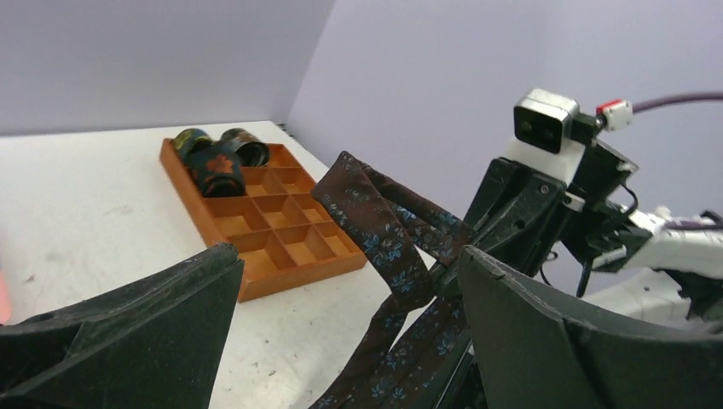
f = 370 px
Question: How far is point [214, 188] from where the picture was taken? Tell me briefly.
Answer: Somewhere near 58.7 centimetres.

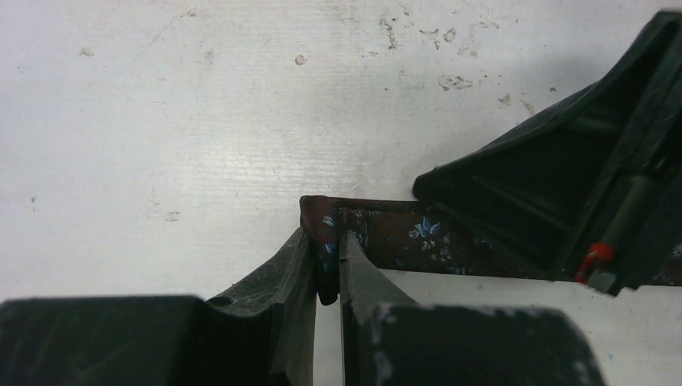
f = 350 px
Question: How far is point [109, 174] from where the picture was taken? Tell me briefly.
Answer: Somewhere near 21.6 centimetres.

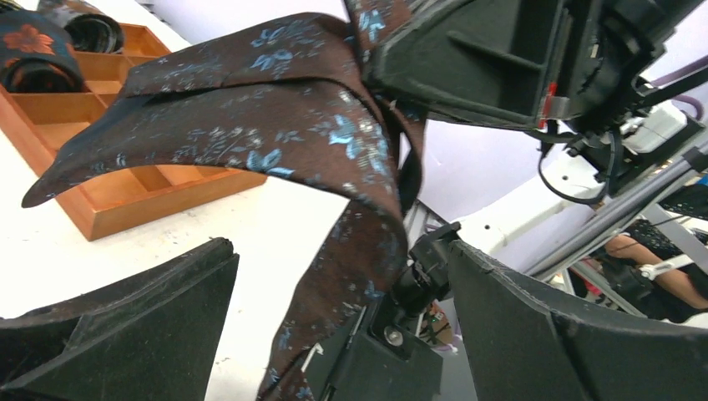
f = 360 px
Question: How far is point [663, 31] from where the picture was taken? Tell me briefly.
Answer: Somewhere near 20.2 centimetres.

